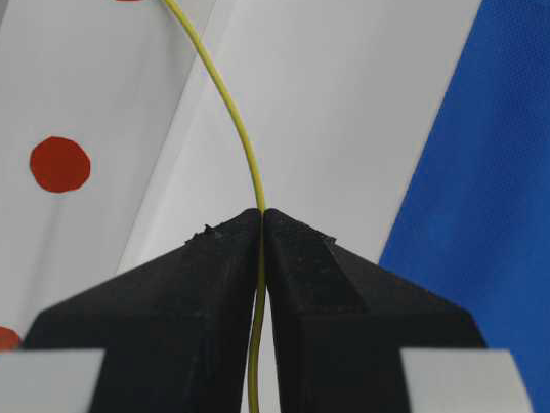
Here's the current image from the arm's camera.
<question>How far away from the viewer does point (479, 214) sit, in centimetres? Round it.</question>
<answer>24cm</answer>
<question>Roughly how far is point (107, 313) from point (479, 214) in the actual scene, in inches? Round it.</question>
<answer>7in</answer>
